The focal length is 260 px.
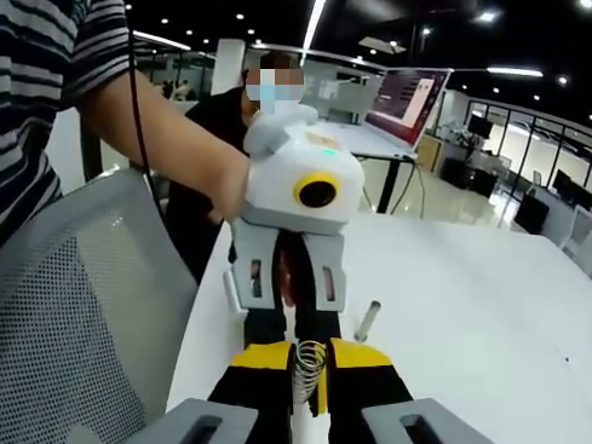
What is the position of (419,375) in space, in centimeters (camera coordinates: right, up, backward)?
(13.8, -17.1, -22.5)

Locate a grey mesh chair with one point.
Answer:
[61, 342]

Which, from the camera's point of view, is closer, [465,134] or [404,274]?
[404,274]

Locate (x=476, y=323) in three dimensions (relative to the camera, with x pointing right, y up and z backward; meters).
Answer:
(0.276, -0.153, -0.299)

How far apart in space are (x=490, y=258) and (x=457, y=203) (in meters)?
3.293

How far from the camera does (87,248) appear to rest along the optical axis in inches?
6.69

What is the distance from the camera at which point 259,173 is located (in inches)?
6.18

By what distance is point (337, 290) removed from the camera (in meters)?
0.172

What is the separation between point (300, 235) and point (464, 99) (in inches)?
252.11

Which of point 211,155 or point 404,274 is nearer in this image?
point 211,155

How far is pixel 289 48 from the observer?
14.995 ft

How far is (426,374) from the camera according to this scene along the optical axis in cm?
22.6

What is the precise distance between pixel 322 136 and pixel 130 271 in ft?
0.719

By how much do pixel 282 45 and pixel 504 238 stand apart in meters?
5.527

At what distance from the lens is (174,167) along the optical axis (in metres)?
0.229

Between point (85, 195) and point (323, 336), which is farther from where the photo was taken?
point (85, 195)

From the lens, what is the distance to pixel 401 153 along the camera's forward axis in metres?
0.568

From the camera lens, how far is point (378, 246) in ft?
1.542
